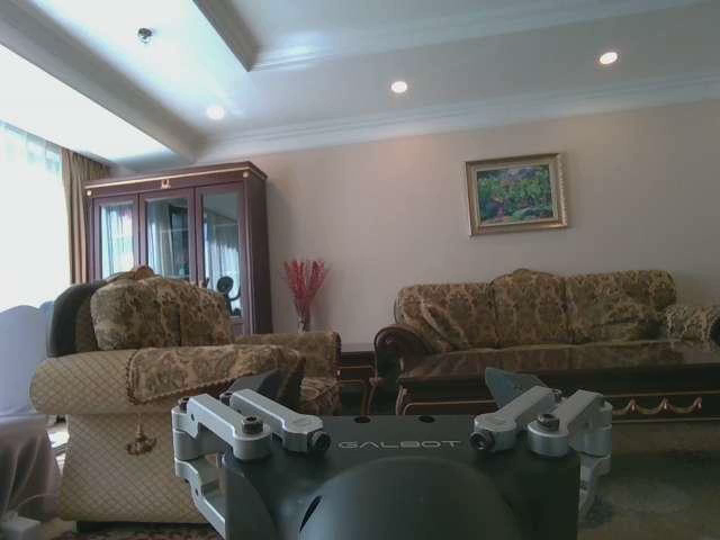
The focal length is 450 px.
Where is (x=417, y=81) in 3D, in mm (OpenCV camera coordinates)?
(442, -1498, 3381)

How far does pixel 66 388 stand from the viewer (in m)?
1.524

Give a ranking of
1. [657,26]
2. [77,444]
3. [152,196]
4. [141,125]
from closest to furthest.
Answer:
[77,444]
[657,26]
[141,125]
[152,196]

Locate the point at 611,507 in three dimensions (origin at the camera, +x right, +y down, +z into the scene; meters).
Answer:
(0.909, 0.836, 1.587)

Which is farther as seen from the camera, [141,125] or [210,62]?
[141,125]

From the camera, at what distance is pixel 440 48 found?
295.6 centimetres

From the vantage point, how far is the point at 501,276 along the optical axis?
356.1cm

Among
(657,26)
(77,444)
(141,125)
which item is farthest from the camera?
(141,125)

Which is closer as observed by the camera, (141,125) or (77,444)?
(77,444)

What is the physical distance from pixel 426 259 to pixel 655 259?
5.865 ft

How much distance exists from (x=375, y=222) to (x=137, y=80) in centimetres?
206.2

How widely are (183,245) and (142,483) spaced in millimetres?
2437

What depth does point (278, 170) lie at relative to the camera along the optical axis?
13.159ft

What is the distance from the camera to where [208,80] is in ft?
10.406

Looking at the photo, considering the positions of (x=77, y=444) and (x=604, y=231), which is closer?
(x=77, y=444)

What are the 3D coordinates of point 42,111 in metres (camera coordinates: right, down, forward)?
(-2.239, -1.164, 3.095)

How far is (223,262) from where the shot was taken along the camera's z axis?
366.0 centimetres

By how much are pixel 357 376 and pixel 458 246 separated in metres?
1.453

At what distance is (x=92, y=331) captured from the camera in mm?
1713

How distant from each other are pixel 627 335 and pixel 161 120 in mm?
3879

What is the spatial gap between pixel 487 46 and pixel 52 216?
3.637 meters

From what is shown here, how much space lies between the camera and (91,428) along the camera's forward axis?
1.647m

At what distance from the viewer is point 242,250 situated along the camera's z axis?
3.580 metres
